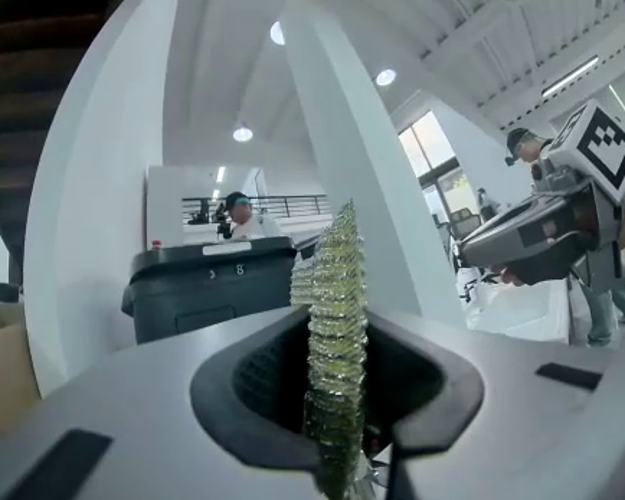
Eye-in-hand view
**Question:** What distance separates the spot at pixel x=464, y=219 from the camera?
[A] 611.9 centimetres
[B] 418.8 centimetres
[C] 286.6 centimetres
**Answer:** [C] 286.6 centimetres

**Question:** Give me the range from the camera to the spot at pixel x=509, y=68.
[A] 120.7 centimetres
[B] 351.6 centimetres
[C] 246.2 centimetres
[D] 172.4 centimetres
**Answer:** [D] 172.4 centimetres

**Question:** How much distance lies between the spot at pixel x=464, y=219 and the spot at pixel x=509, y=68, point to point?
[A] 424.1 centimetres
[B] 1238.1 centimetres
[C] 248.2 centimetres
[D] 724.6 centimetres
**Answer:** [C] 248.2 centimetres

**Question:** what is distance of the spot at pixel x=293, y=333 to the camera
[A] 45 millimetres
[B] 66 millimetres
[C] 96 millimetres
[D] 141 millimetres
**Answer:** [C] 96 millimetres

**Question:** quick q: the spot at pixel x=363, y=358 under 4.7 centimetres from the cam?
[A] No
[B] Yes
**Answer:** [A] No

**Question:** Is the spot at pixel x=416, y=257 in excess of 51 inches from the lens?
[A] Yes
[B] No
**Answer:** [B] No

